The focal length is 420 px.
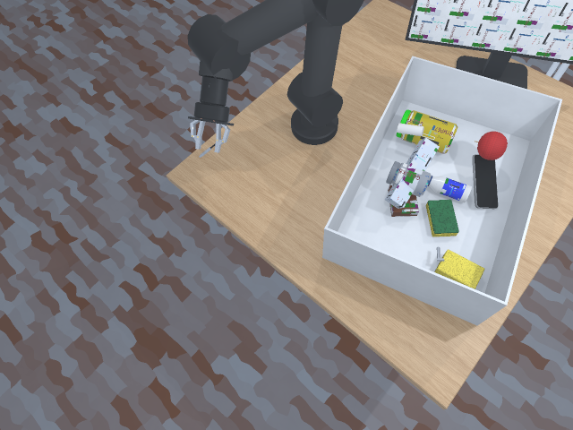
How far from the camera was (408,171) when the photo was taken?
3.538 ft

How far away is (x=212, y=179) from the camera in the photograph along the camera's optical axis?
1.22 m

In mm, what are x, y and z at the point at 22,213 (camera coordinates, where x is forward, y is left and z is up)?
(2063, 1295, 7)

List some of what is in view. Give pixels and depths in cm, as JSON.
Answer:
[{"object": "cylinder", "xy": [410, 129], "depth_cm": 115.4}, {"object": "jar", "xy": [431, 130], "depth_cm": 116.3}, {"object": "bottle", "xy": [449, 188], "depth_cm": 111.9}, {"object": "phone", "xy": [484, 183], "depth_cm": 112.2}]

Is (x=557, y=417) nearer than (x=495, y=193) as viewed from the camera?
No

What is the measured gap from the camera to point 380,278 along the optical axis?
3.366 feet

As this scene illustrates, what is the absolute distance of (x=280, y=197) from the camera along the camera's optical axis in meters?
1.18

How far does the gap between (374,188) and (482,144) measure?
0.29 metres

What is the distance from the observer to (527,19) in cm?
114.7

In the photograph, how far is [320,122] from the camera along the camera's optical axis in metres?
1.18

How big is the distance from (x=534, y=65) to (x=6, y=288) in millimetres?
2927

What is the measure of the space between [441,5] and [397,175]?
517 millimetres

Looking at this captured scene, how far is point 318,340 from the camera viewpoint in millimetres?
1703

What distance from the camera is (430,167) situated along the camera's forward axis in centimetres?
120.2

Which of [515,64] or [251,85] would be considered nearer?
[515,64]

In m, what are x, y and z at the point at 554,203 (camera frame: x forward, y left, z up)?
(1.131, -0.722, 0.030)

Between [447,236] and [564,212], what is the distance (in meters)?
0.33
